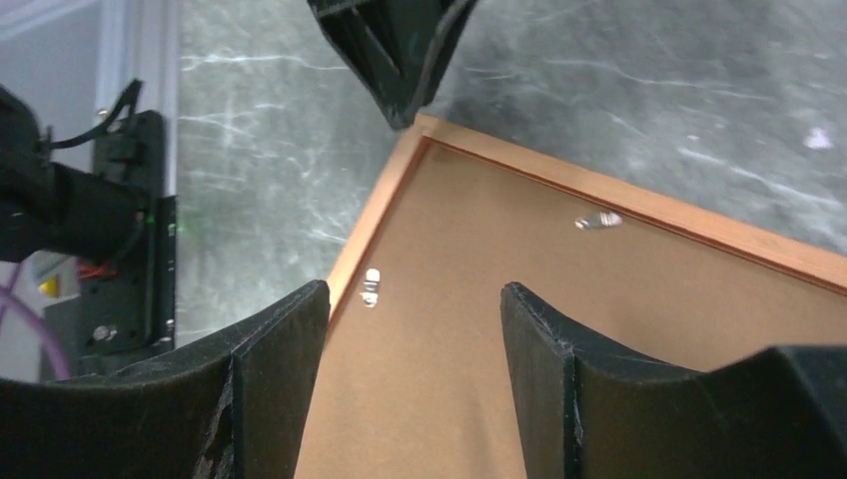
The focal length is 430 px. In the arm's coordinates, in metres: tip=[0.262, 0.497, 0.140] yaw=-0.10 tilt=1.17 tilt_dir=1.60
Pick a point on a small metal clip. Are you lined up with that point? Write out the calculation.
Small metal clip: at (601, 220)
Where the gripper would land if it went straight down: (476, 320)
Gap right in the image ≈ 0.074 m
Gap up in the image ≈ 0.056 m
Image right, in the arm's axes = (cos(yaw), sin(yaw)) = (cos(-0.10), sin(-0.10)) = (0.995, -0.100)
Image up, in the arm's axes = (-sin(yaw), cos(yaw)) = (0.100, 0.995)
Move = gap right × image right + gap up × image up = 0.074 × (0.995, -0.100) + 0.056 × (0.100, 0.995) = (0.079, 0.048) m
New position = tip + move = (0.262, 0.497) + (0.079, 0.048) = (0.341, 0.545) m
Distance to move = √(0.079² + 0.048²) = 0.092 m
Lined up (within 0.02 m)? 0.092 ≥ 0.02, so no
